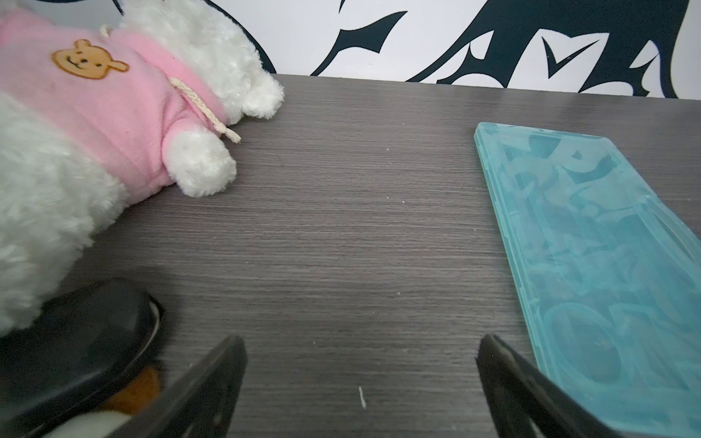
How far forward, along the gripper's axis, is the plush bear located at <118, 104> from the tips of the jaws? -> about 12.9 centimetres
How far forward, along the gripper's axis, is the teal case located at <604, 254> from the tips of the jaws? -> about 10.4 centimetres
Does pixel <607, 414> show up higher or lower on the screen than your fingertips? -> lower
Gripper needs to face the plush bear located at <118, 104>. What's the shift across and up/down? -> 17.0 centimetres to the left; 7.4 centimetres up
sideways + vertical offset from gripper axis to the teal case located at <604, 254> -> 20.8 centimetres to the right; 3.3 centimetres down
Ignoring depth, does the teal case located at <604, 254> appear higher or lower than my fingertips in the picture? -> higher
